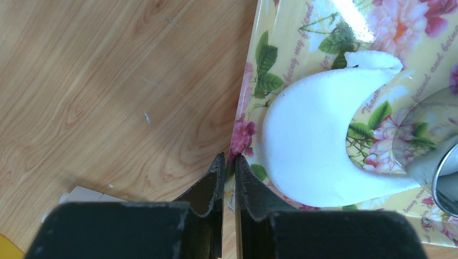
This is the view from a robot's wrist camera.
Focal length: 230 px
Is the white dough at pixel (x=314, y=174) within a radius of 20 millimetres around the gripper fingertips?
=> no
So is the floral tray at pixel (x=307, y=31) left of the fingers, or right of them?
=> right
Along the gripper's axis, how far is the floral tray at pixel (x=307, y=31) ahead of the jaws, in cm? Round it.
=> 3 centimetres
